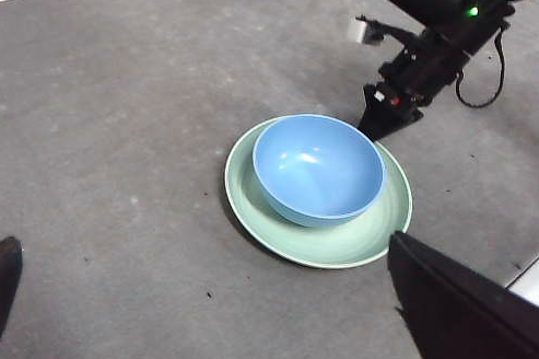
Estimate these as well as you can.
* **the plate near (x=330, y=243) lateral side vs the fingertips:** Right
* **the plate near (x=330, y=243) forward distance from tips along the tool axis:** 32.9 centimeters
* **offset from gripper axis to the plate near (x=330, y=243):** Right 12.5 centimeters / down 21.7 centimeters
